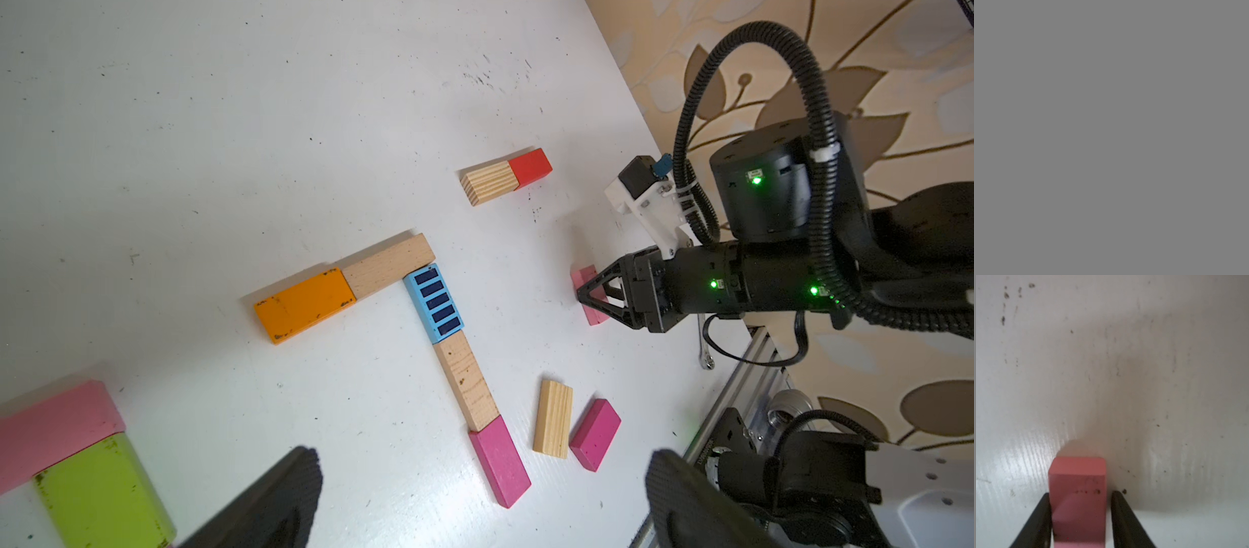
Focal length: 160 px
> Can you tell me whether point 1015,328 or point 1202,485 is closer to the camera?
point 1015,328
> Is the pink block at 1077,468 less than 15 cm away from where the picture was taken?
yes
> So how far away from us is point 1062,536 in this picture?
8.2 cm
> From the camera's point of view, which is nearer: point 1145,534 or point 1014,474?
point 1145,534
